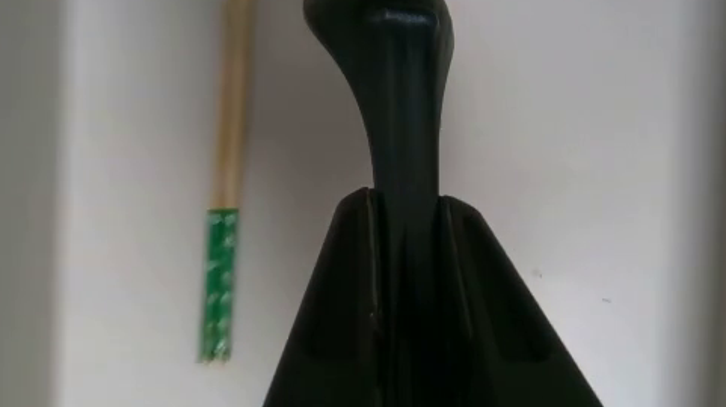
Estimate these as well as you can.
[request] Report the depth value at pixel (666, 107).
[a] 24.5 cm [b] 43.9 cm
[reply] [a] 24.5 cm
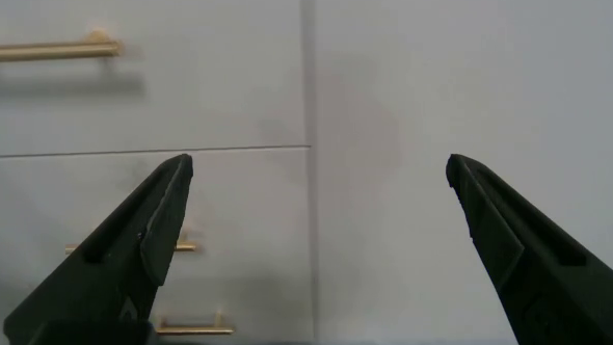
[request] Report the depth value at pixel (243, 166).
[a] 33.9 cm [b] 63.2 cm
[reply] [a] 33.9 cm
